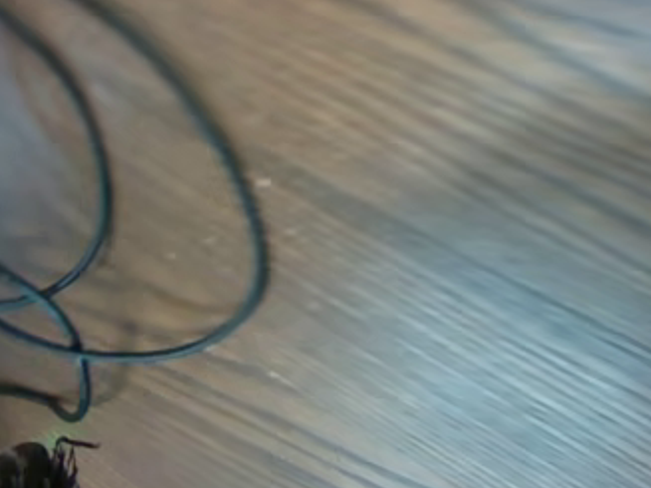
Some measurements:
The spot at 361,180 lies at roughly 213 mm from the camera.
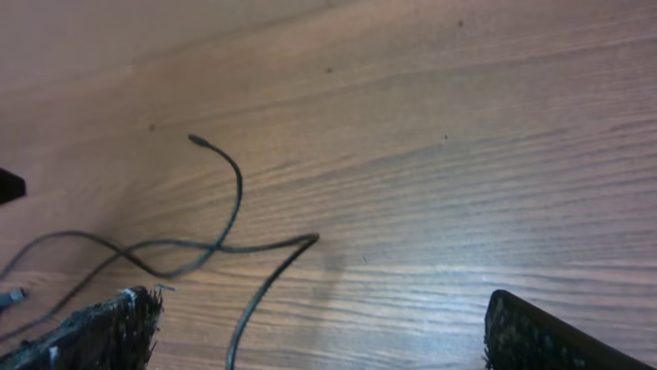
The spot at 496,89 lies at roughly 333 mm from the camera.
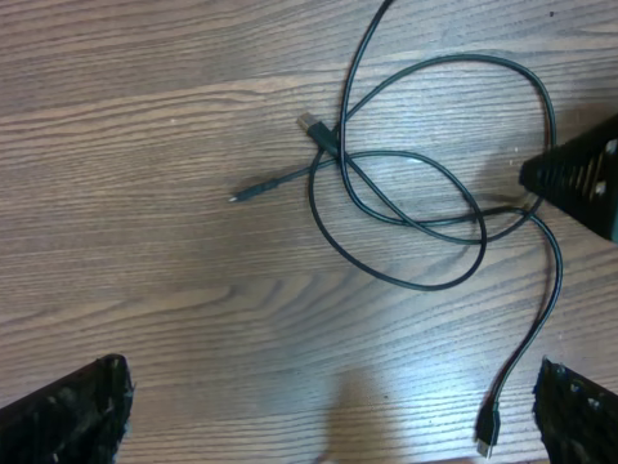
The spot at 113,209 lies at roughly 355 mm from the camera.
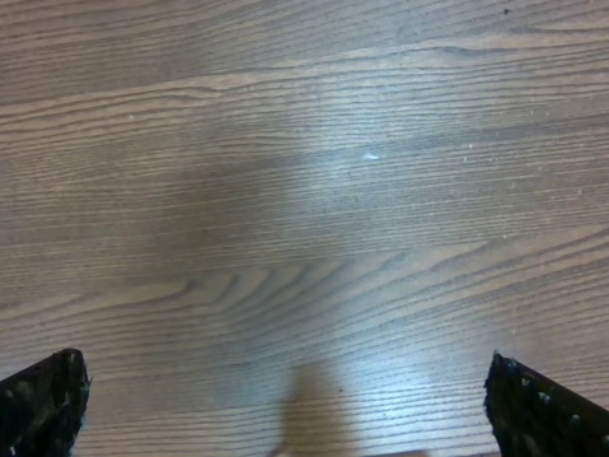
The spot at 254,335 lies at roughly 356 mm from the camera.
